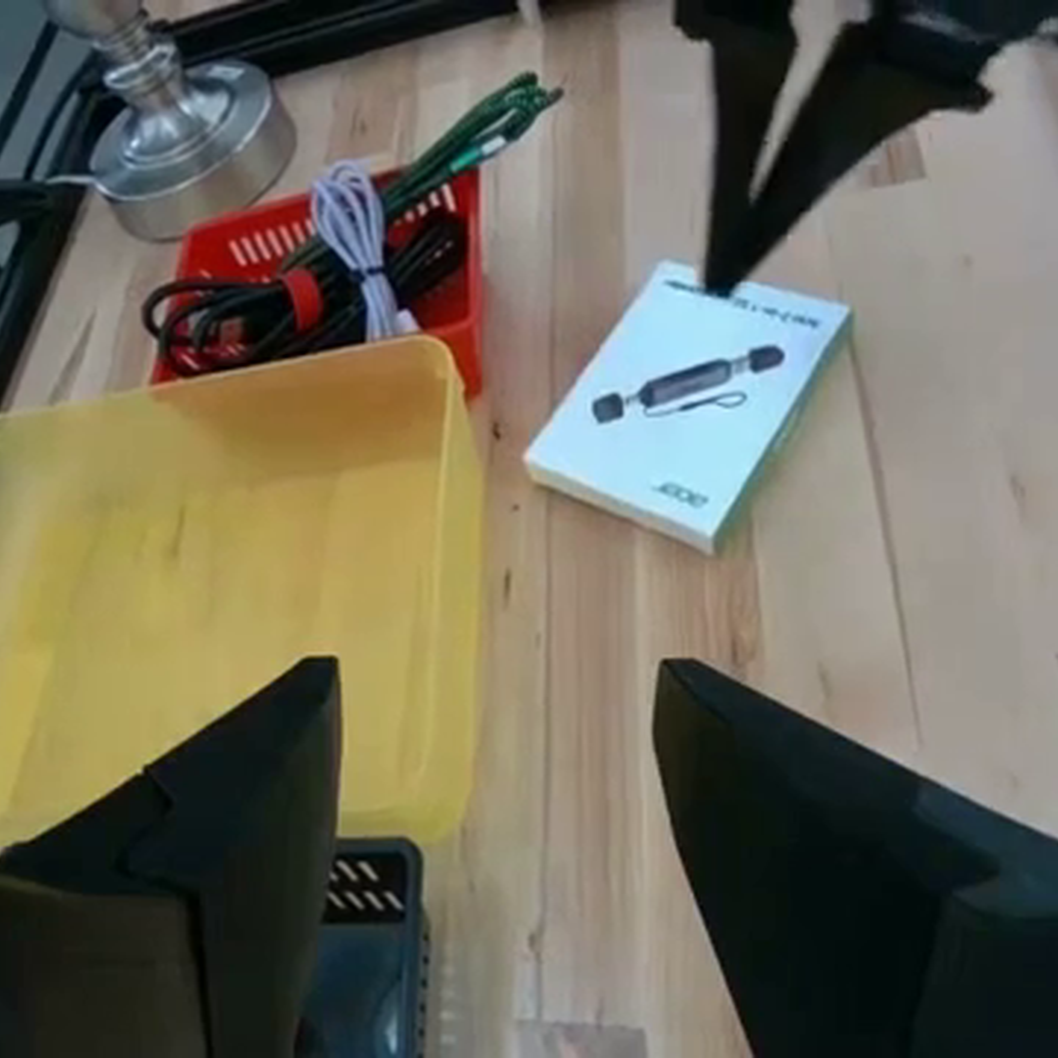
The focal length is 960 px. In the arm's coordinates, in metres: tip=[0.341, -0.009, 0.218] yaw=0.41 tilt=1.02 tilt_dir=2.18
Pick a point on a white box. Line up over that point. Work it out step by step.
White box: at (668, 424)
Spot straight below the gripper: (684, 1030)
Gap right in the image: about 0.030 m
Gap up in the image: about 0.206 m
Image right, in the arm's axes = (cos(yaw), sin(yaw)) = (cos(0.41), sin(0.41)) = (0.917, 0.399)
Image up, in the arm's axes = (-sin(yaw), cos(yaw)) = (-0.399, 0.917)
Move = gap right * image right + gap up * image up = 0.030 * (0.917, 0.399) + 0.206 * (-0.399, 0.917) = (-0.055, 0.201) m
New position = tip + move = (0.341, -0.009) + (-0.055, 0.201) = (0.286, 0.192) m
Length of the move = sqrt((-0.055)^2 + 0.201^2) = 0.208 m
Lined up before moving (within 0.02 m)? 0.208 >= 0.02, so no
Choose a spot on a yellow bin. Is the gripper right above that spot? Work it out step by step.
Yellow bin: at (180, 533)
Spot straight below the gripper: (684, 1030)
Gap right in the image: about -0.198 m
Gap up in the image: about 0.220 m
Image right, in the arm's axes = (cos(yaw), sin(yaw)) = (cos(0.41), sin(0.41)) = (0.917, 0.399)
Image up, in the arm's axes = (-sin(yaw), cos(yaw)) = (-0.399, 0.917)
Move = gap right * image right + gap up * image up = -0.198 * (0.917, 0.399) + 0.220 * (-0.399, 0.917) = (-0.269, 0.123) m
New position = tip + move = (0.341, -0.009) + (-0.269, 0.123) = (0.072, 0.114) m
Length of the move = sqrt((-0.269)^2 + 0.123^2) = 0.296 m
Lined up (within 0.02 m)? 0.296 >= 0.02, so no
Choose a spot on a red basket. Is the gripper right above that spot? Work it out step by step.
Red basket: at (239, 245)
Spot straight below the gripper: (684, 1030)
Gap right in the image: about -0.157 m
Gap up in the image: about 0.356 m
Image right, in the arm's axes = (cos(yaw), sin(yaw)) = (cos(0.41), sin(0.41)) = (0.917, 0.399)
Image up, in the arm's axes = (-sin(yaw), cos(yaw)) = (-0.399, 0.917)
Move = gap right * image right + gap up * image up = -0.157 * (0.917, 0.399) + 0.356 * (-0.399, 0.917) = (-0.286, 0.264) m
New position = tip + move = (0.341, -0.009) + (-0.286, 0.264) = (0.055, 0.255) m
Length of the move = sqrt((-0.286)^2 + 0.264^2) = 0.389 m
Lined up (within 0.02 m)? 0.389 >= 0.02, so no
